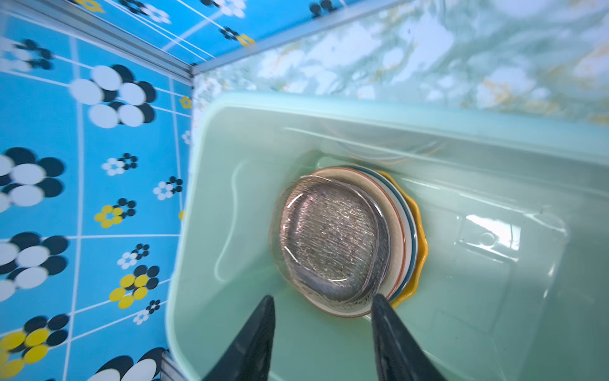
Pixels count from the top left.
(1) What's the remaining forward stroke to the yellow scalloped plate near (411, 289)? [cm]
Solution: 11.9
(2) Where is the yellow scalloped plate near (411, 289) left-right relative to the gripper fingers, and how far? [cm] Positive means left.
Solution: -11.4
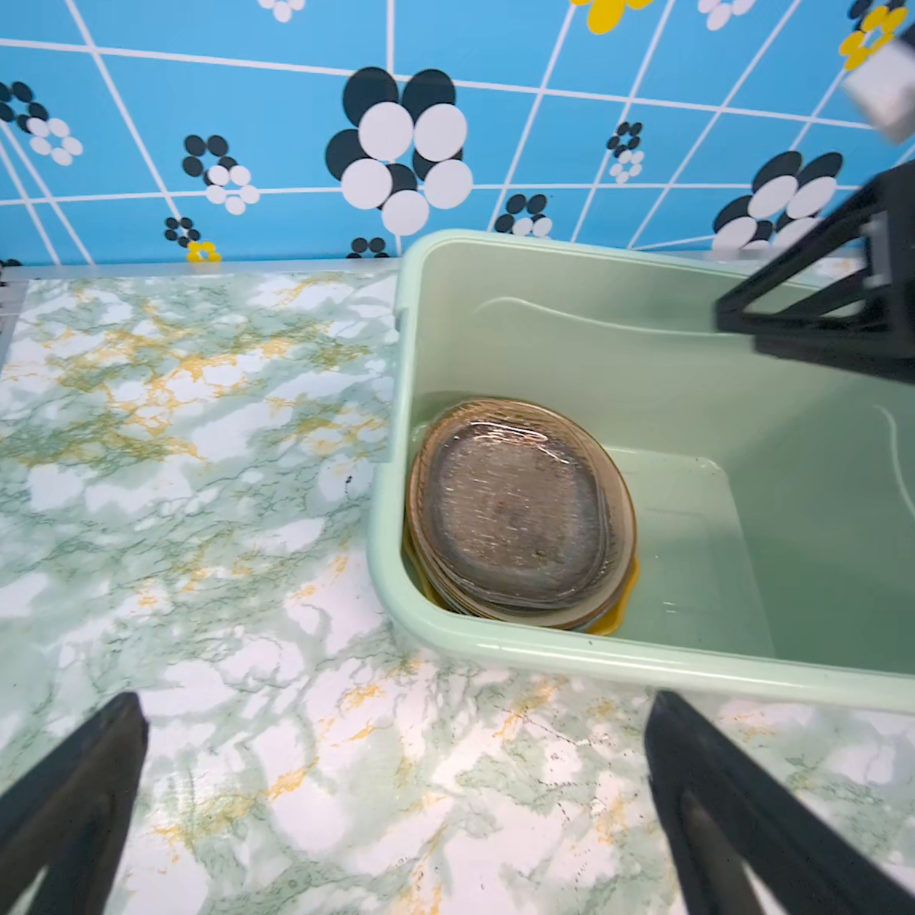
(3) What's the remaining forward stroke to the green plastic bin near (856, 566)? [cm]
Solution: 21.4
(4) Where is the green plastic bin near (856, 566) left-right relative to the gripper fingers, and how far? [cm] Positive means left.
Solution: -32.7
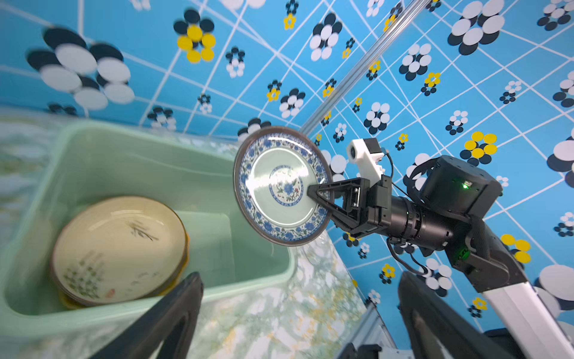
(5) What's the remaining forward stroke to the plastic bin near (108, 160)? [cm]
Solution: 25.0
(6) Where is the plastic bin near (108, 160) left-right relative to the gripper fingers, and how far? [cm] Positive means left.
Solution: 32.2
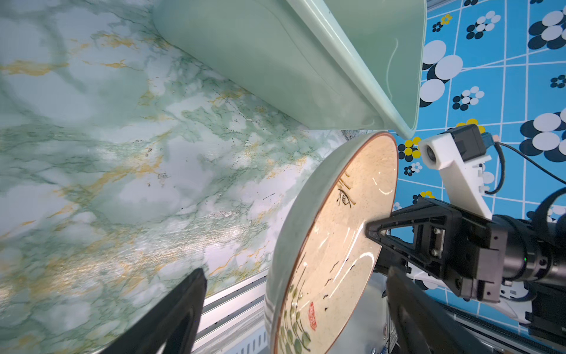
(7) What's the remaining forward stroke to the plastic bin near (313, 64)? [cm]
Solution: 14.5
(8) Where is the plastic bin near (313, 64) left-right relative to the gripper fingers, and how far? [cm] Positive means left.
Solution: -2.0
